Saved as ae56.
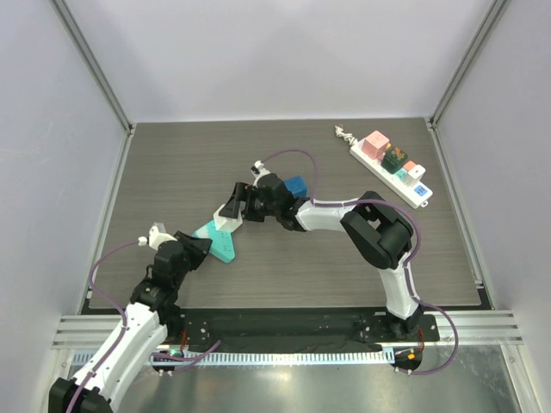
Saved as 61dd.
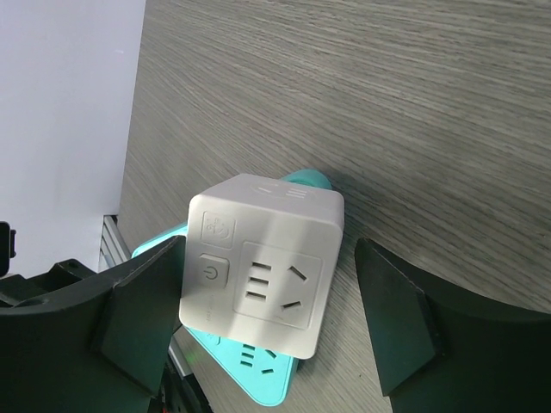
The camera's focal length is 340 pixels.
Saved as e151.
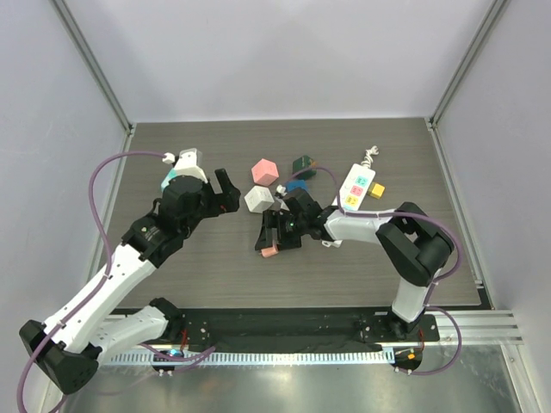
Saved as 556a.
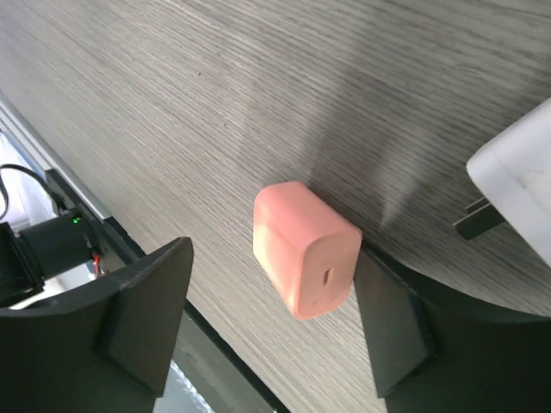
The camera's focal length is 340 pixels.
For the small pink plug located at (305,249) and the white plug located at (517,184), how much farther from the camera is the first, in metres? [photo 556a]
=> 0.047 m.
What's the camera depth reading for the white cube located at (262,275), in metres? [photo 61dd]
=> 0.126 m.
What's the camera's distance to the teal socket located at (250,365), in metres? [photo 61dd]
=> 0.209 m.
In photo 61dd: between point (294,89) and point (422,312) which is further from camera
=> Point (294,89).
